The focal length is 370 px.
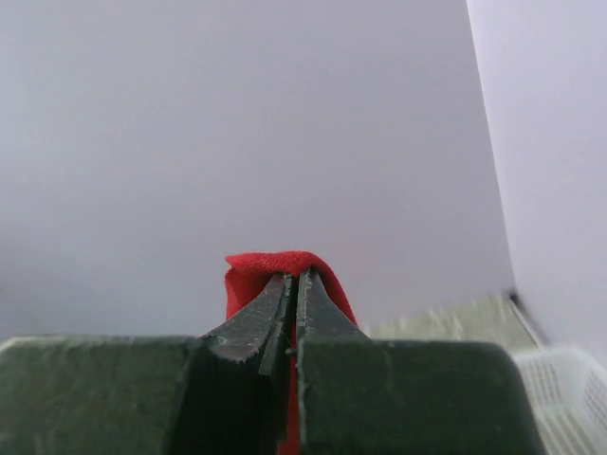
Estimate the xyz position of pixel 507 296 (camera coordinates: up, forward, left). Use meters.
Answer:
(-0.164, 0.862, -0.458)

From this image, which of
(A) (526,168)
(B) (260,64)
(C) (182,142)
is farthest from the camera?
(C) (182,142)

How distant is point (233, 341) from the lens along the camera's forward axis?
0.241 feet

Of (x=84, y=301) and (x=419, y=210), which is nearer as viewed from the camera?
(x=419, y=210)

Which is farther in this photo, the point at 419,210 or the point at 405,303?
the point at 405,303

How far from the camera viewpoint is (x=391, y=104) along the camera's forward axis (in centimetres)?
68.9

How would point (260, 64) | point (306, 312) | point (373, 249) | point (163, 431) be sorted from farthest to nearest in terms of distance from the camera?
point (373, 249)
point (260, 64)
point (306, 312)
point (163, 431)

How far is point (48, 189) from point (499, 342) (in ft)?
3.302

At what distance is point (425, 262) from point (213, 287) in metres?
0.502

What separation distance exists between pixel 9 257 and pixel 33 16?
556 mm

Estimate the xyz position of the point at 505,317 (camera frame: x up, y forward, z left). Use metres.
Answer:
(-0.201, 0.814, -0.426)

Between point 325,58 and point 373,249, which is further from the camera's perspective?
point 373,249

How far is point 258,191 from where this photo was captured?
779mm

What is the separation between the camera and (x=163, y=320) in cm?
95.6

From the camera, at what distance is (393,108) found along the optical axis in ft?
2.274

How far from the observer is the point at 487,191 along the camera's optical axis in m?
0.762

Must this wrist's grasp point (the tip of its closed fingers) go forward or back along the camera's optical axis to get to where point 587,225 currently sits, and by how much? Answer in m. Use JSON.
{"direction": "forward", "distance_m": 0.328}

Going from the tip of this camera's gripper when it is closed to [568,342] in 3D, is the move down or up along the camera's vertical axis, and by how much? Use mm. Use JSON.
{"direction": "down", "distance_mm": 190}

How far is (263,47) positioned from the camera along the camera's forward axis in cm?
64.9

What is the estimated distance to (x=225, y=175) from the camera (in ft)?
2.511

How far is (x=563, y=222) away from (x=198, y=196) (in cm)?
65.9

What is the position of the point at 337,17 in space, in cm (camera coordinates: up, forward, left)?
(35.1, 62.4, -4.4)

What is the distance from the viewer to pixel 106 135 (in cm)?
73.1

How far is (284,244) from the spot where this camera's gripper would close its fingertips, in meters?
0.691

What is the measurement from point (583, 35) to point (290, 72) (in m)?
0.438

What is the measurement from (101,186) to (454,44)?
29.28 inches

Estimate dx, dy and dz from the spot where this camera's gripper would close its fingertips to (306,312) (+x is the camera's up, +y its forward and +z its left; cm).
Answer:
(-0.3, -5.7, -0.4)
